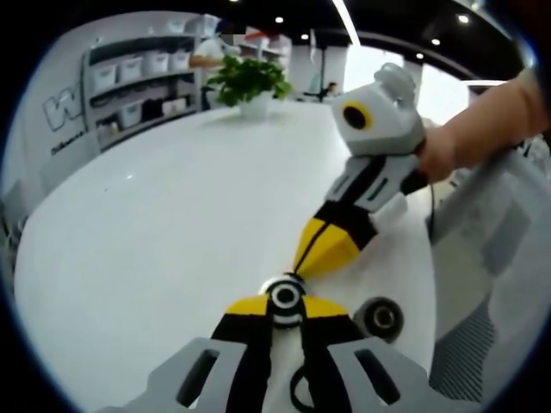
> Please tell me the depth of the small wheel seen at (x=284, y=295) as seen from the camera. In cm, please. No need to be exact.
Around 12 cm
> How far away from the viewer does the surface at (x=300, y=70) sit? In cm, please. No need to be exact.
Around 370 cm
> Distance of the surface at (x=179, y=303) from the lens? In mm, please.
Around 129 mm
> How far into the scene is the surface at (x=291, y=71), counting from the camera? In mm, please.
Around 3784 mm
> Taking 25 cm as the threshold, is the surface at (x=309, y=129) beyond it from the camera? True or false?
True
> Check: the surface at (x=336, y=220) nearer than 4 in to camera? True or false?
False
